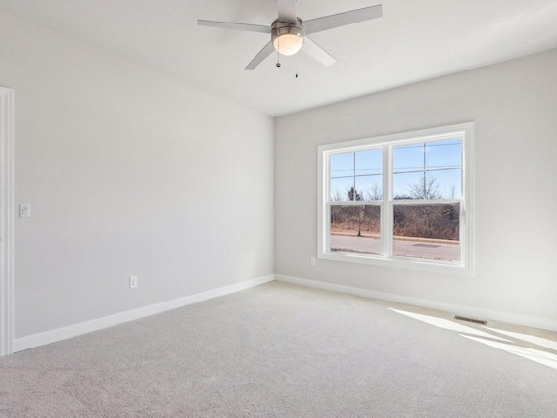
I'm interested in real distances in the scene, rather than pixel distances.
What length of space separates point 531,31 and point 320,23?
2.09 metres

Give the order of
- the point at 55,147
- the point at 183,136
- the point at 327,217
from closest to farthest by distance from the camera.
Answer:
the point at 55,147 → the point at 183,136 → the point at 327,217

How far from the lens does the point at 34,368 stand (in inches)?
90.2

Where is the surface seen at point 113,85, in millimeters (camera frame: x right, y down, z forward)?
(-1718, -1280, 3192)

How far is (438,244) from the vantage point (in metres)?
3.83

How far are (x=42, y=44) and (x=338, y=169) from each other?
3706mm

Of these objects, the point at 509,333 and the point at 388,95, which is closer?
the point at 509,333

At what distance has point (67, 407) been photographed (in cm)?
184

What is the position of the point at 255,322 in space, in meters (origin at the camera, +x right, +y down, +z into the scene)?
(-0.24, 1.21, 3.30)

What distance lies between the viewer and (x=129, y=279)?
334cm

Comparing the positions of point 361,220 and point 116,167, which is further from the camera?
point 361,220

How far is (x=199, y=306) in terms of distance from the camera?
12.5 feet

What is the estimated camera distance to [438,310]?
3.70 metres

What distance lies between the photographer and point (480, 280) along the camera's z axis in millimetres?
3483

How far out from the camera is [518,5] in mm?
2429

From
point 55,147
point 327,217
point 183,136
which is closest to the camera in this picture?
point 55,147

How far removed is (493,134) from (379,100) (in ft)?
4.64

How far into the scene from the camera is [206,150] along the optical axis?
13.7ft

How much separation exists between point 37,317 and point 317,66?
3626mm

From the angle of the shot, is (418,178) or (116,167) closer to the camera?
(116,167)

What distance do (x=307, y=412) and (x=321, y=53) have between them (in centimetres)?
258

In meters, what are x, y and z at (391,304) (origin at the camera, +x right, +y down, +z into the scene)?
(1.41, 1.20, 3.92)

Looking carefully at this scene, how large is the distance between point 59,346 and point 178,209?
70.1 inches
